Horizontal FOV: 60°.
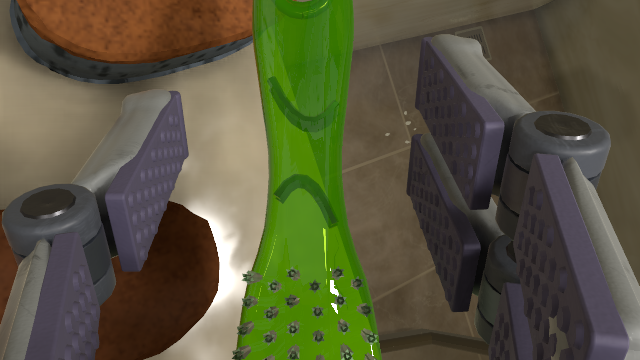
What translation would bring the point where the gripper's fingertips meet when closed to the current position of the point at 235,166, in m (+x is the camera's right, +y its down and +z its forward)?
(-0.035, 0.000, 0.135)

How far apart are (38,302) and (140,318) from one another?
0.128m

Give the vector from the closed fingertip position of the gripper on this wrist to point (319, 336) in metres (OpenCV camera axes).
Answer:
(0.004, 0.044, 0.004)

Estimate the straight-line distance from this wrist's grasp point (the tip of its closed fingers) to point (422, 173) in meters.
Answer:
0.031

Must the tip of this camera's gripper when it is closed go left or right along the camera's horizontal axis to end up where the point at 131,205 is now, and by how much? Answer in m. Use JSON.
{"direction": "left", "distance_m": 0.030}

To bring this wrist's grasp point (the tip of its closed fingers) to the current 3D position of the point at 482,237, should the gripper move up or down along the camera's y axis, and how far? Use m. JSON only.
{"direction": "down", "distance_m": 0.018}

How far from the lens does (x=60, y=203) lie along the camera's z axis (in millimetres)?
93

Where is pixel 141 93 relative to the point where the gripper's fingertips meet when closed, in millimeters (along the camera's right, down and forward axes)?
(-38, -14, 4)

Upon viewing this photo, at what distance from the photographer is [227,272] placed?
0.257 meters

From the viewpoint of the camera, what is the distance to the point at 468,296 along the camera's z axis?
114 mm

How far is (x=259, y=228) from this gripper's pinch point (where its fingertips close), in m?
0.142

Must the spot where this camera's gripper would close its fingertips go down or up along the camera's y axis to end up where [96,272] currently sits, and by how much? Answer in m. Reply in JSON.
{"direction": "down", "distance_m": 0.023}

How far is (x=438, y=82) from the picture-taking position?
11.9cm

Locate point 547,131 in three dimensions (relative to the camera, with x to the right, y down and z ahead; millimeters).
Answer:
(36, -8, 88)

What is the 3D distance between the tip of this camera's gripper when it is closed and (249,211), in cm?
14.0

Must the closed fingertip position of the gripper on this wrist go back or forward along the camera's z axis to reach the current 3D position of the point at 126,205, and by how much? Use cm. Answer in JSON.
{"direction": "back", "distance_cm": 3.1}

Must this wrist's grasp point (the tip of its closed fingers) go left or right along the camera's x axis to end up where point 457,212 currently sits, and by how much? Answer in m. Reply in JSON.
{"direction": "right", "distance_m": 0.033}

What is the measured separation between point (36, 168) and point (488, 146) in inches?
7.48

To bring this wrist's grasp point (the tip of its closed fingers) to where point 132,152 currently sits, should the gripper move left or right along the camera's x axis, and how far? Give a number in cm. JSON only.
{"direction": "left", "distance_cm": 3.2}

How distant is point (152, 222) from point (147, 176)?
11 millimetres
